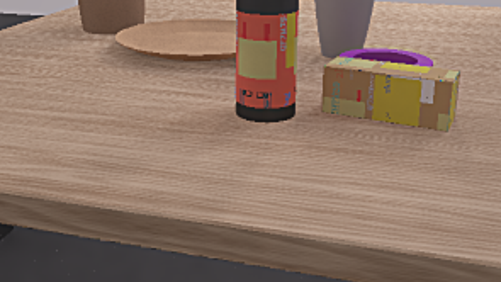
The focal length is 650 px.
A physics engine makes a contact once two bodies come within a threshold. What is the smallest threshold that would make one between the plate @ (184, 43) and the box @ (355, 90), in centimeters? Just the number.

17.1

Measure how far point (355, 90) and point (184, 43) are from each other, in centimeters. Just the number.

36.1

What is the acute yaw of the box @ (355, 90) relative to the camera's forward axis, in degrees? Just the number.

65

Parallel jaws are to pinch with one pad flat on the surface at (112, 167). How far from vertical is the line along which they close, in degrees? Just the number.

0

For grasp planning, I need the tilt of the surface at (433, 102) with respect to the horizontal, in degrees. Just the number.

90

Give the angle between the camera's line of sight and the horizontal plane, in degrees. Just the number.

22

